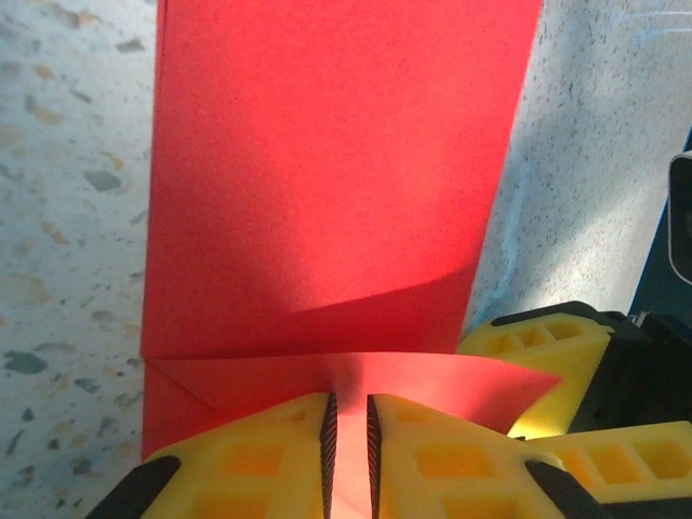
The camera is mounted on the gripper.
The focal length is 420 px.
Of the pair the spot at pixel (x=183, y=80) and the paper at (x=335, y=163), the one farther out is the paper at (x=335, y=163).
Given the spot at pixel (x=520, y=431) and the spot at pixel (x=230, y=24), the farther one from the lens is the spot at pixel (x=520, y=431).
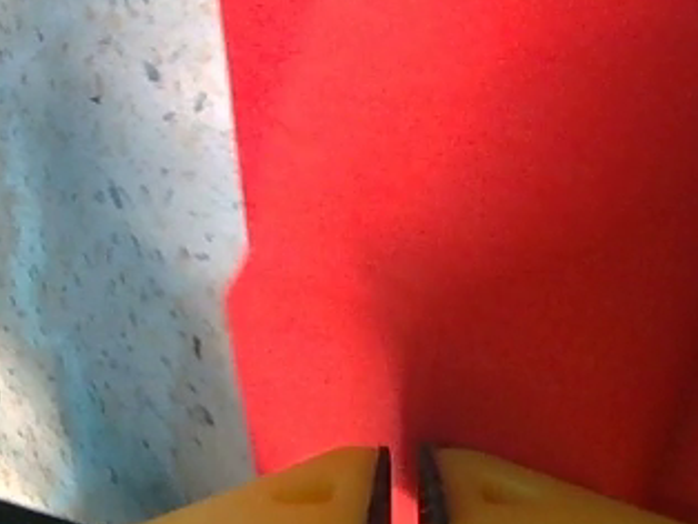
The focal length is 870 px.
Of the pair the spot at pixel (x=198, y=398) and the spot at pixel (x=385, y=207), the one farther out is the spot at pixel (x=198, y=398).
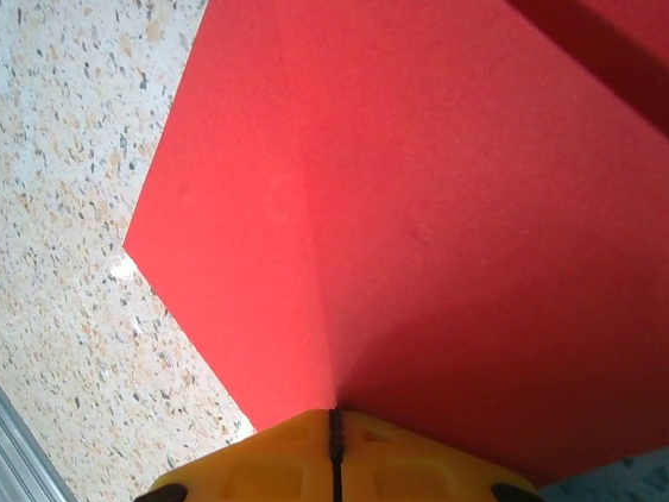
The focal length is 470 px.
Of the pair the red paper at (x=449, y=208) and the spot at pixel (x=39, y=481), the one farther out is the spot at pixel (x=39, y=481).
